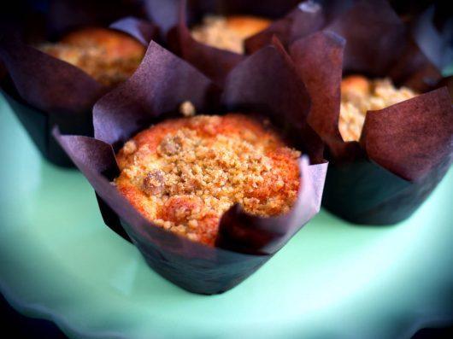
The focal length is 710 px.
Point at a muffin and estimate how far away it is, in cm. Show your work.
Pixel: (207, 172)
Endpoints: (114, 179), (297, 167)
Size in the image = √((297 − 114)² + (179 − 167)²) = 183 px
True size ≈ 6.8 cm
Depth = focal length × true size ÷ size in the image = 710 × 6.8 ÷ 183 = 26.4 cm
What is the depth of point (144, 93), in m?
0.28
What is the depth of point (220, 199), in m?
0.25
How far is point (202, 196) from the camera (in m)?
0.25
